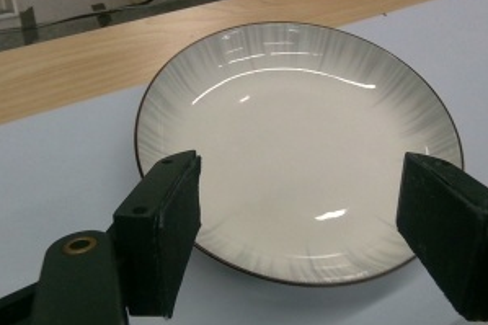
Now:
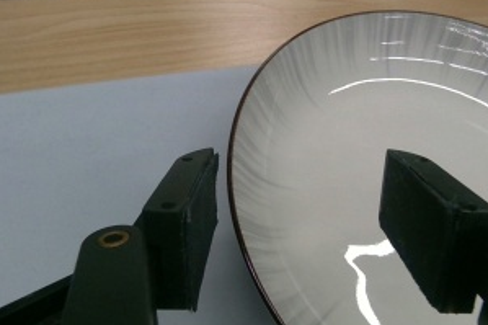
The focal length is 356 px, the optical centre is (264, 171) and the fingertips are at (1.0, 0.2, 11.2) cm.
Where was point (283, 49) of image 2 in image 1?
[166, 67]
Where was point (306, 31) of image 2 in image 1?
[182, 51]
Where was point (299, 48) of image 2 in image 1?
[180, 63]
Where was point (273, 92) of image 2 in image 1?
[167, 98]
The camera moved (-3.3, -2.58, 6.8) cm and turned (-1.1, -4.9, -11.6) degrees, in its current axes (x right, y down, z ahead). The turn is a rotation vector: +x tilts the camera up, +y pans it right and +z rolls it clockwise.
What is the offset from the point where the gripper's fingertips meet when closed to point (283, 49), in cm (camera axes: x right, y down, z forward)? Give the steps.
Same point in image 1: (166, 67)
Lens distortion: small
Corrected for the turn = (166, 67) rotated by (1.1, 4.9, 11.6) degrees = (221, 47)
Shift in x = 221 - 283 = -62 px
Pixels from centre = 221 - 264 = -43 px
Depth = (focal length * move right - pixels from centre * move ahead) / shift = (356 * (-3.3) - (-43) * 6.8) / (-62) = (-1174.8 - (-292.4)) / (-62) = -882.4 / (-62) = 14.2 cm
Right of the camera = (x - centre x) * depth / focal length = (283 - 264) * 14.2 / 356 = 0.8 cm
Down from the camera = (y - centre y) * depth / focal length = (49 - 171) * 14.2 / 356 = -4.9 cm
Offset = (right, down, depth) - fingertips = (0.8, -4.9, 14.2) - (1.0, 0.2, 11.2) = (-0.2, -5.1, 3.0) cm
Is that point where the fingertips would close? no
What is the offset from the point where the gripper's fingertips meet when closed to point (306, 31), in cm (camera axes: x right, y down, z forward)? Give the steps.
Same point in image 1: (182, 51)
Lens distortion: small
Corrected for the turn = (182, 51) rotated by (1.1, 4.9, 11.6) degrees = (239, 34)
Shift in x = 239 - 306 = -67 px
Pixels from centre = 239 - 264 = -25 px
Depth = (focal length * move right - pixels from centre * move ahead) / shift = (356 * (-3.3) - (-25) * 6.8) / (-67) = (-1174.8 - (-170)) / (-67) = -1004.8 / (-67) = 15.0 cm
Right of the camera = (x - centre x) * depth / focal length = (306 - 264) * 15.0 / 356 = 1.8 cm
Down from the camera = (y - centre y) * depth / focal length = (31 - 171) * 15.0 / 356 = -5.9 cm
Offset = (right, down, depth) - fingertips = (1.8, -5.9, 15.0) - (1.0, 0.2, 11.2) = (0.8, -6.1, 3.8) cm
Is that point where the fingertips would close? no
